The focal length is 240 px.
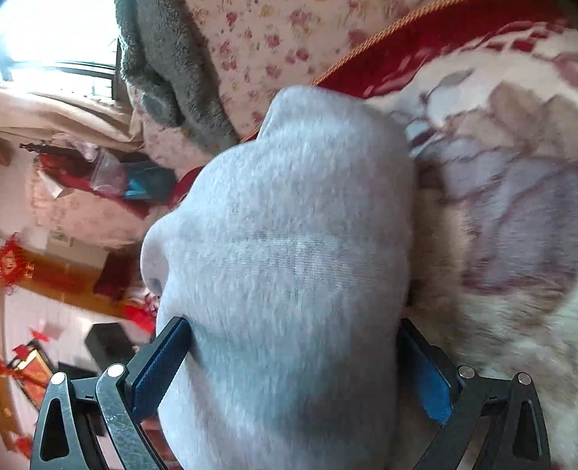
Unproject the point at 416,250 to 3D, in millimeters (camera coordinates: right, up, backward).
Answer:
(64, -7, -110)

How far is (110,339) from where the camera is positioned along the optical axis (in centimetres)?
21.6

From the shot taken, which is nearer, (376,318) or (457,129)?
(376,318)

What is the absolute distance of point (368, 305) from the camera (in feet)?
0.252

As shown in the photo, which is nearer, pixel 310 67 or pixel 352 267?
pixel 352 267

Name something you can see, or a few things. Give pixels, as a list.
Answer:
- blanket (529, 195)

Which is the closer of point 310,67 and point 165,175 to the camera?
point 310,67

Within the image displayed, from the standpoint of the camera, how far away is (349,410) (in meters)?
0.070

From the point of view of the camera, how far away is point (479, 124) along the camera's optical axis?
0.298 ft

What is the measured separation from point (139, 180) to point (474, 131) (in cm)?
115.9

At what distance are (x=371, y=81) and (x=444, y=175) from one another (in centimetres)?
19.5

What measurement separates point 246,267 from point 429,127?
13.6cm

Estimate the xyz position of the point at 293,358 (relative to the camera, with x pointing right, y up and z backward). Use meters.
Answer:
(0.001, -0.042, -0.076)

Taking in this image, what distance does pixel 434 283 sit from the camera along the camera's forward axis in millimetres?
95

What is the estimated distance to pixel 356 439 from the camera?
0.066m

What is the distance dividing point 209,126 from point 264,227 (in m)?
0.479

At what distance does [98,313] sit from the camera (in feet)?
4.405

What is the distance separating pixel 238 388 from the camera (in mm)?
82
